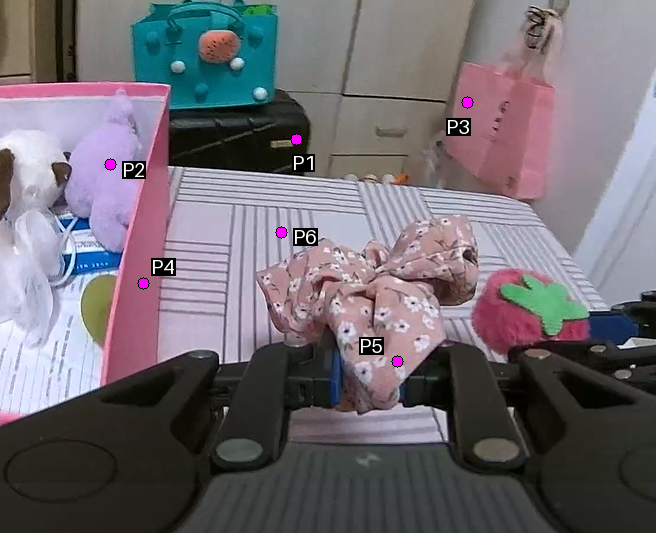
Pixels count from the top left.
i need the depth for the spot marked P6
Judging by eye, the spot marked P6 is 37.1 cm from the camera.

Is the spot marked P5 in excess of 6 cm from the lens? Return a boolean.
true

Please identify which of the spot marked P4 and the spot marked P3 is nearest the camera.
Between the spot marked P4 and the spot marked P3, the one that comes first in depth is the spot marked P4.

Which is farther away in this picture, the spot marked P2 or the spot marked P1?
Of the spot marked P2 and the spot marked P1, the one with the larger depth is the spot marked P1.

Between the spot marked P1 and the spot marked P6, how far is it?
The distance of the spot marked P6 from the spot marked P1 is about 61.2 cm.

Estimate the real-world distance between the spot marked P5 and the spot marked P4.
Going straight from the spot marked P5 to the spot marked P4 covers 14.8 cm.

